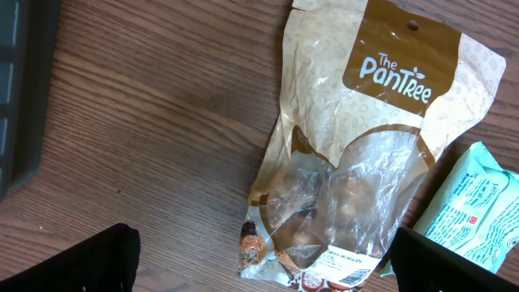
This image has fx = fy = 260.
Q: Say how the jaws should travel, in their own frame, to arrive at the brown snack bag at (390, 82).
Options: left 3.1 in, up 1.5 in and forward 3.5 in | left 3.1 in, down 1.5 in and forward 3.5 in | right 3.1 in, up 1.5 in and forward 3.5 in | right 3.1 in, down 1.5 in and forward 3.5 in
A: right 3.1 in, up 1.5 in and forward 3.5 in
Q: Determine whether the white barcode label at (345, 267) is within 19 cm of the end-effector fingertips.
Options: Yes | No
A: Yes
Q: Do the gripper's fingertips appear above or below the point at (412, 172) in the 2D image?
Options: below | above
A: below
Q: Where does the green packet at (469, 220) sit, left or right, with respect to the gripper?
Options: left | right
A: right
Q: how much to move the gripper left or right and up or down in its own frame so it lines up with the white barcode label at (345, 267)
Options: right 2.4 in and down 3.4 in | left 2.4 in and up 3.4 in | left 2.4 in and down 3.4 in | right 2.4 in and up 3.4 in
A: right 2.4 in and down 3.4 in
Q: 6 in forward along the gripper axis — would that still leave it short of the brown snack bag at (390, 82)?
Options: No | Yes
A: No
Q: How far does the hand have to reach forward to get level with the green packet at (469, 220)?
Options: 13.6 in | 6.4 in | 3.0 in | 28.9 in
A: 3.0 in
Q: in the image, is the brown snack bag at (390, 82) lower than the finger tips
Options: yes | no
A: no
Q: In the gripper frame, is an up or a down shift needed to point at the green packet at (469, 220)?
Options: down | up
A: down
